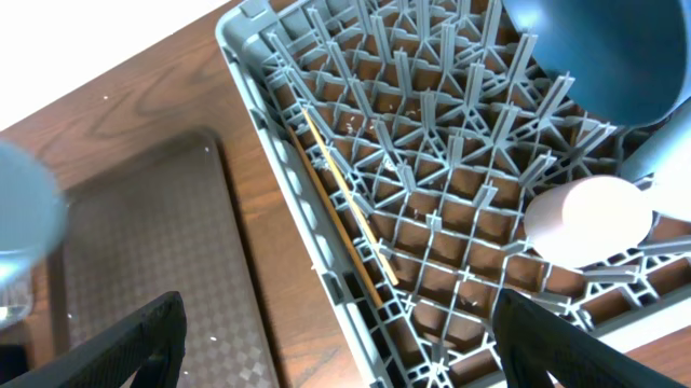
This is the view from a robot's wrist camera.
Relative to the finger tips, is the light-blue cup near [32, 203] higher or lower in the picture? higher
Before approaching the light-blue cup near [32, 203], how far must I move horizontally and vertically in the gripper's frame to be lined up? 222 millimeters left; 39 millimeters down
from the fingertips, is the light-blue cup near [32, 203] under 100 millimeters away no
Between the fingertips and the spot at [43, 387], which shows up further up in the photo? the fingertips
